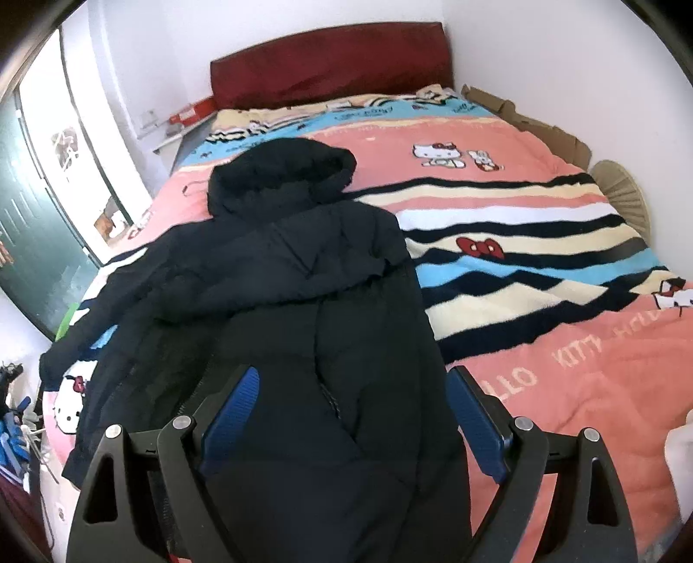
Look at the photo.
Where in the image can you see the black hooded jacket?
[303, 277]
